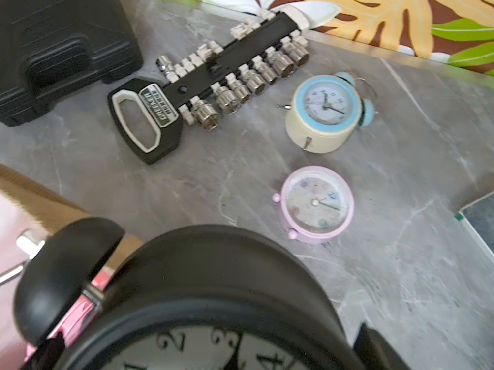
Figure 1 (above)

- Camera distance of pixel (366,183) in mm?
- 460mm
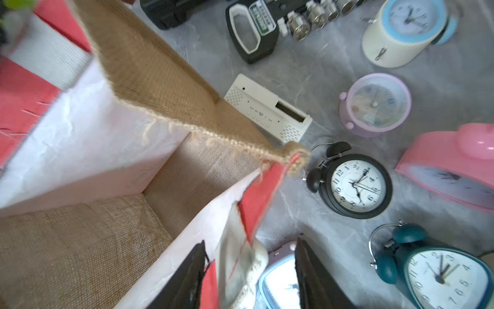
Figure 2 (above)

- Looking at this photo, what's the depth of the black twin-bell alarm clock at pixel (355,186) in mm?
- 241mm
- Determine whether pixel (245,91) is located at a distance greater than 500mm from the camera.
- nope
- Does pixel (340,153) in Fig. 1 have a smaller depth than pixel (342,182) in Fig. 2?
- nope
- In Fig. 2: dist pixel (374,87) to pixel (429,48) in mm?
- 118mm
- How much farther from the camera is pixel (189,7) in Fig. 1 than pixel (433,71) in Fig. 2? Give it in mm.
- 267mm
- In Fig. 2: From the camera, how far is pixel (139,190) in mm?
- 330mm
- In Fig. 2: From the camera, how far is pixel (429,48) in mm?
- 276mm
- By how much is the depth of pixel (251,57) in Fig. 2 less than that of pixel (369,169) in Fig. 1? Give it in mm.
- 142mm
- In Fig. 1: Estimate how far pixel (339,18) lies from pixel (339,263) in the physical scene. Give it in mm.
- 341mm
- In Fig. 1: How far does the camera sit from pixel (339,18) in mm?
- 526mm
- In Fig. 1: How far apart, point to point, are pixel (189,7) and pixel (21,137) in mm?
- 335mm
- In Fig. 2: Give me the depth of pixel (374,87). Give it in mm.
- 262mm
